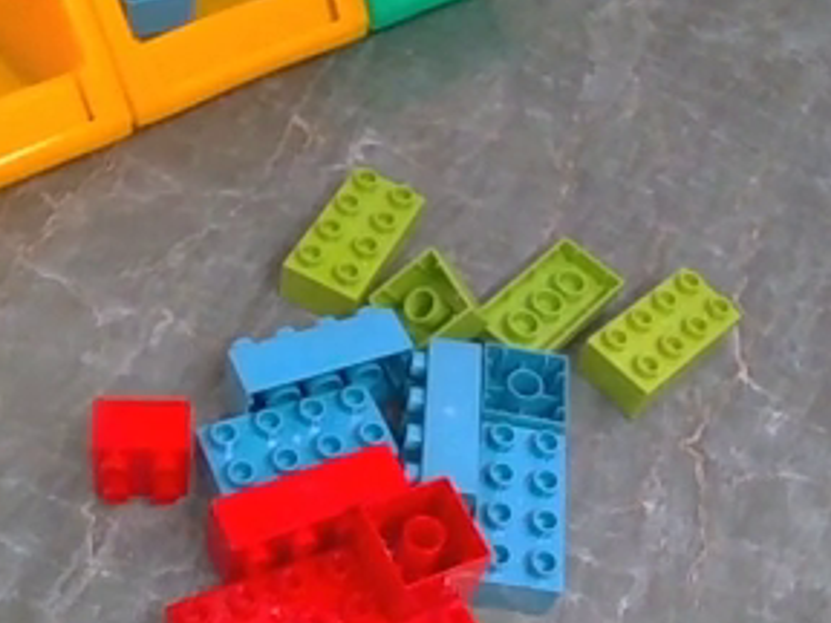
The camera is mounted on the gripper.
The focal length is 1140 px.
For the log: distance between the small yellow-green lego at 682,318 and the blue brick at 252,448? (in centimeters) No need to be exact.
18 centimeters

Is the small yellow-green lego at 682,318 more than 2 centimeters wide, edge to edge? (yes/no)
Yes

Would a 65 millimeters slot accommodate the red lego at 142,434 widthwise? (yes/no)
Yes

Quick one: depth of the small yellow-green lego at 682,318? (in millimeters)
451 millimeters

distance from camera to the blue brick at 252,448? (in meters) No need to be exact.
0.39 meters

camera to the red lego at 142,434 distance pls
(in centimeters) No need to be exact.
37 centimeters

